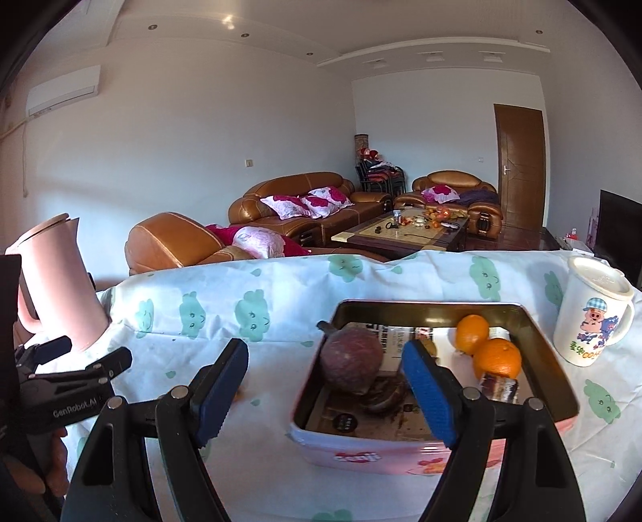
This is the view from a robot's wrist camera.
Pixel x=136, y=318 — depth? Tell me briefly. Close to 0.30 m.
Find the depth of pixel x=508, y=158. Answer in a sentence. The camera is 2.82 m from pixel x=508, y=158.
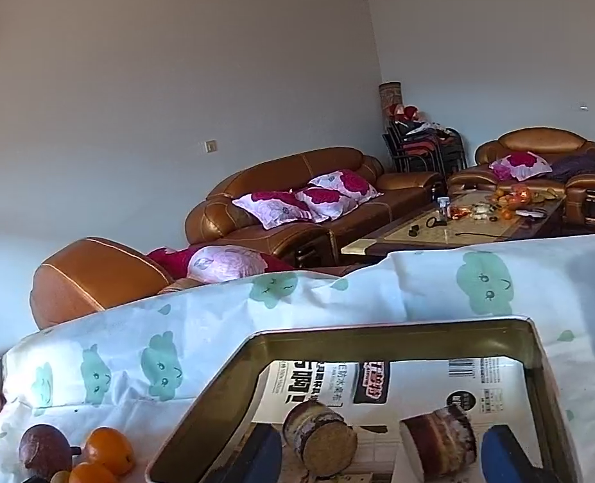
Pixel x=504, y=95 — depth? Tell me briefly. Close to 3.64 m.
Find the depth of pixel x=500, y=186. Answer in a sentence. The camera is 2.98 m from pixel x=500, y=186.
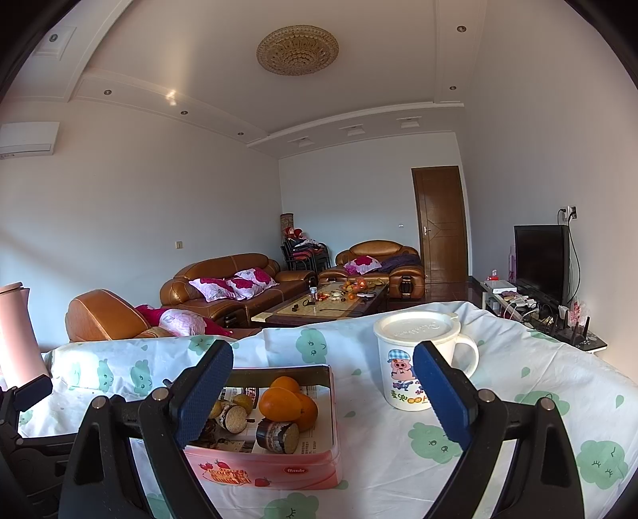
Pixel x=159, y=384 — depth? Tell me briefly. Close to 0.29 m.
Find the depth of pixel x=230, y=246. Answer in a sentence. The camera is 3.47 m from pixel x=230, y=246.
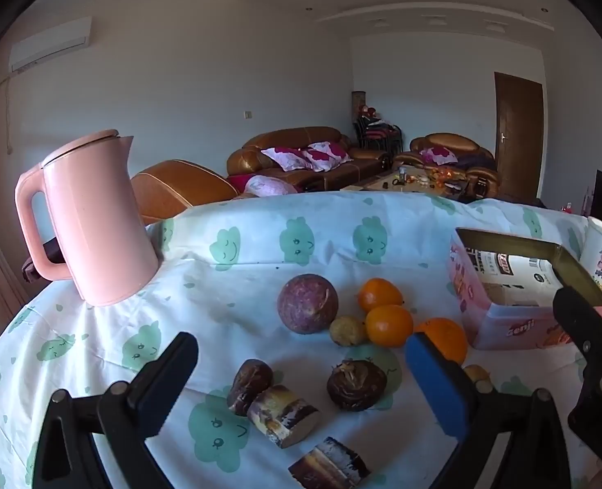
Pixel x=339, y=199 — depth? Tell me briefly. Close to 0.33 m.
Find the depth of pixel x=267, y=118. Answer in a sentence. The camera is 2.80 m from pixel x=267, y=118.
